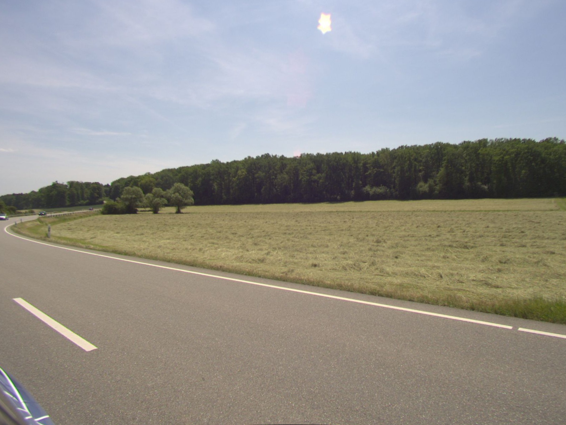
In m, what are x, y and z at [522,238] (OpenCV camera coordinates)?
(16.35, 1.72, 23.65)

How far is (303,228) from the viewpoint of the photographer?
45419 millimetres

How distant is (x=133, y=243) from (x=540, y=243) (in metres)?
30.2

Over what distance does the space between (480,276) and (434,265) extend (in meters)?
3.10

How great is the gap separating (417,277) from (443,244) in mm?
9695

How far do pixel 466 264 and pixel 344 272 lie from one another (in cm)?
535

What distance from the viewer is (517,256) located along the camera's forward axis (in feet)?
53.3

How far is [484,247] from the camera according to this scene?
20062 mm

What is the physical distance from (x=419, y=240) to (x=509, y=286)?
1461 centimetres

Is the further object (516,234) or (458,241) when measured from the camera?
(516,234)

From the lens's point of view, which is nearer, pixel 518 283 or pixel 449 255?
pixel 518 283

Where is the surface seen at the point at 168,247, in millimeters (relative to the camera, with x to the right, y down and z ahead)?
(-8673, 2572, 27102)

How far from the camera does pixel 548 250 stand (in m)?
16.8

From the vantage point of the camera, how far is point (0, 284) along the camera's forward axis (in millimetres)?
8326

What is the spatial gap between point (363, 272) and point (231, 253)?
9438 millimetres

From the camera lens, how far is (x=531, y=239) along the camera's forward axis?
2291 cm

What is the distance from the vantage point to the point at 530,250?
1810 centimetres

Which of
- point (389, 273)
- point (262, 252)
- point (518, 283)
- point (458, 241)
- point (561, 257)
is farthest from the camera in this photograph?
point (458, 241)

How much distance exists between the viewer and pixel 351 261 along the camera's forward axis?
16395mm

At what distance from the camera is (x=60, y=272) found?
10.2 m

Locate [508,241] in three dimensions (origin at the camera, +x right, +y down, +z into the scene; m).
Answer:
(14.09, 1.74, 21.60)

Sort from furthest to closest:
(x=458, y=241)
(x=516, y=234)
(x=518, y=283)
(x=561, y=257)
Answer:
(x=516, y=234) > (x=458, y=241) > (x=561, y=257) > (x=518, y=283)

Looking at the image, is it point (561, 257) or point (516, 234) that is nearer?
point (561, 257)
